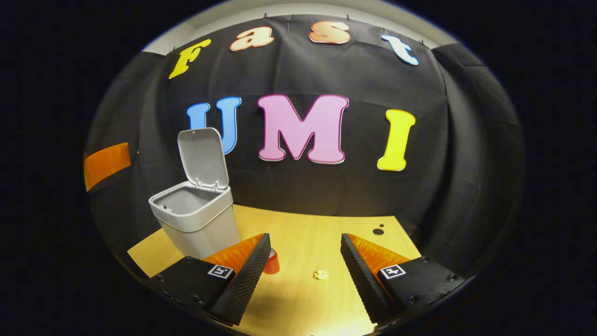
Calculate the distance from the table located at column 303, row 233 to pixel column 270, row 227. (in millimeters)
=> around 148 millimeters
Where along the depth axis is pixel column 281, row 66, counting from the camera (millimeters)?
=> around 478 millimeters
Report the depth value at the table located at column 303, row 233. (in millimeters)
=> around 581 millimeters
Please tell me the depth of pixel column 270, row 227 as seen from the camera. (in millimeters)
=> around 611 millimeters
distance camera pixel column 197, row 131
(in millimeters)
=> around 324 millimeters
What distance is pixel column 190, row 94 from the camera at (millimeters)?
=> around 513 millimeters
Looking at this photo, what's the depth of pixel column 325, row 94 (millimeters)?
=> around 515 millimeters
